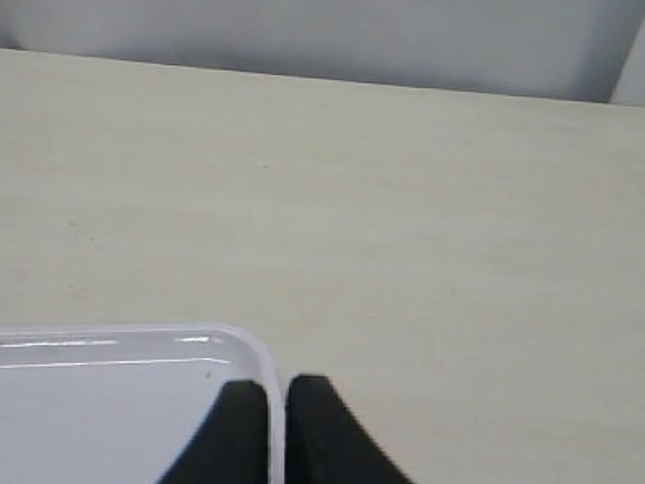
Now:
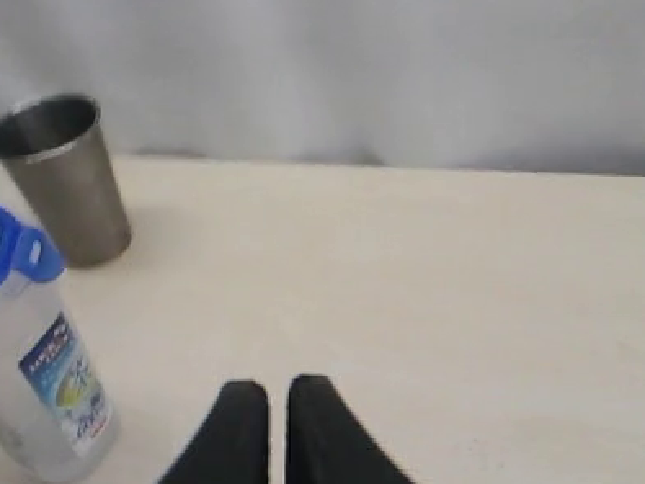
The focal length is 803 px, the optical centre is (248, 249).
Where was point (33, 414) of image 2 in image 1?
out of view
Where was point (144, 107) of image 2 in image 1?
out of view
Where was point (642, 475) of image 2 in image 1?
[218, 240]
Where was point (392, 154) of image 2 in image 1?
[31, 41]
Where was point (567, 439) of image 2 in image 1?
[159, 220]
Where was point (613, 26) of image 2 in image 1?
out of view
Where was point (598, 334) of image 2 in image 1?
[196, 158]
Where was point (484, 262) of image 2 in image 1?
[105, 112]
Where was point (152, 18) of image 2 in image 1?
out of view
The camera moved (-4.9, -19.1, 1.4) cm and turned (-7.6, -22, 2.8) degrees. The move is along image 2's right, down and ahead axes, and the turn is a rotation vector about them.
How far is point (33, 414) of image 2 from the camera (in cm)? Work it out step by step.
In image 1: out of view, so can't triangulate
Depth ≈ 45.1 cm
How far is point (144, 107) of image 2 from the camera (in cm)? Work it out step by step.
In image 1: out of view, so can't triangulate
Depth ≈ 74.2 cm
